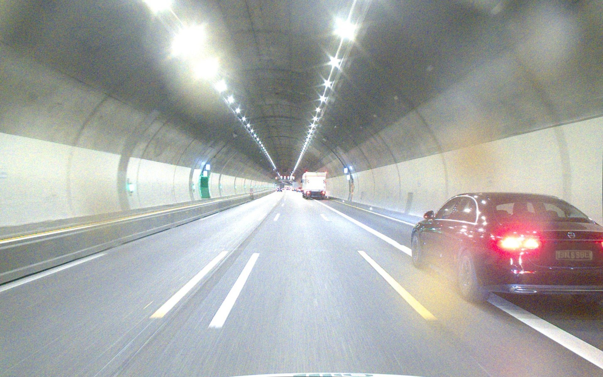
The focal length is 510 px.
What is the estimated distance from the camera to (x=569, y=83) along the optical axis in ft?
37.9

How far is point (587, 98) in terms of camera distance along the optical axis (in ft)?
36.7

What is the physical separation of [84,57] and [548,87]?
15.3m

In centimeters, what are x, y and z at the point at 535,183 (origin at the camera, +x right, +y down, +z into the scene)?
(655, -4, 1452)

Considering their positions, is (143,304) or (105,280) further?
(105,280)

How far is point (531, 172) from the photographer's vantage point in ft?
48.5

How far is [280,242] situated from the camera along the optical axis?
1392 centimetres

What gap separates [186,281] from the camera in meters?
7.87

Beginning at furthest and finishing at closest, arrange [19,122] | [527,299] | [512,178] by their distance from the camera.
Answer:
[19,122] → [512,178] → [527,299]

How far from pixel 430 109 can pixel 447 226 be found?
13.6 m

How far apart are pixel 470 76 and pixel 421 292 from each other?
401 inches

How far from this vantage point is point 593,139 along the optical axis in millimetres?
11513

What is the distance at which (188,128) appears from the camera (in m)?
38.3

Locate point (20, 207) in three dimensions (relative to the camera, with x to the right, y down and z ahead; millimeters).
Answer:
(-10187, 743, 18089)

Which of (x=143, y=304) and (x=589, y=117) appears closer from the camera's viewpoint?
(x=143, y=304)

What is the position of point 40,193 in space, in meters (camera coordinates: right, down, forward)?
(-10.31, 0.32, 19.66)

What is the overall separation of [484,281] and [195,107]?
1187 inches

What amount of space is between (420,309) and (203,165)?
49483 mm

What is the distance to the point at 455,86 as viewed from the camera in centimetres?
1734

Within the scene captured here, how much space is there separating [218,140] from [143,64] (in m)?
28.7

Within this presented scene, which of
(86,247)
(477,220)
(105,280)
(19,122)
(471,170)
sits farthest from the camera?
(471,170)

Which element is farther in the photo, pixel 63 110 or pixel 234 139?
pixel 234 139

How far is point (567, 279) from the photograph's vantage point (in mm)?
5297
